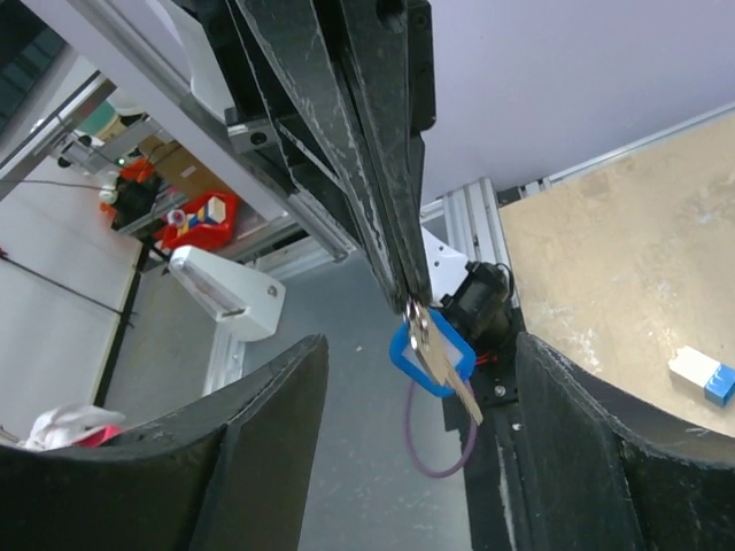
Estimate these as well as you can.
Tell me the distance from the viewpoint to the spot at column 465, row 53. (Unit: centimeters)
Maybe 67.5 cm.
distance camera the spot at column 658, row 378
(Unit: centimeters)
Roughly 52.3 cm from the viewpoint.
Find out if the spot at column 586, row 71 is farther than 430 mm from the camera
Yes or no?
yes
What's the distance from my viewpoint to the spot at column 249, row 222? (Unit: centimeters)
Close to 122.0 cm.
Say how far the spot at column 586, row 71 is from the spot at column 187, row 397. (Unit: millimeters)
I'd say 2092 mm.
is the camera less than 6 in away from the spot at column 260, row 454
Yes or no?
yes
